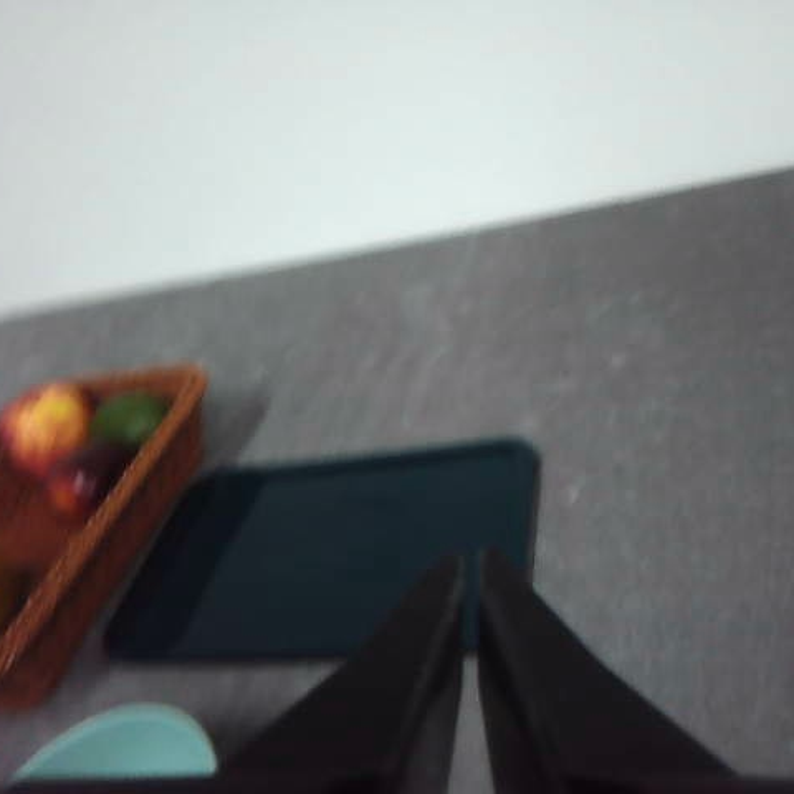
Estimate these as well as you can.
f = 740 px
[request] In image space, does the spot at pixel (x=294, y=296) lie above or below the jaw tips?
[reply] The spot at pixel (x=294, y=296) appears above the jaw tips in the photo.
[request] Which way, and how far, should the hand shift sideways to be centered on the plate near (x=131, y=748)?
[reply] Looks like 16.2 cm left.
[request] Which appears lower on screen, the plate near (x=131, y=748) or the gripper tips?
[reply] In the picture, the plate near (x=131, y=748) appears lower than the gripper tips.
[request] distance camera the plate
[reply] 36.0 cm, roughly.
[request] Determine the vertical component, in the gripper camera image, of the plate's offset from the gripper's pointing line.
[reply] Should be 21.7 cm down.
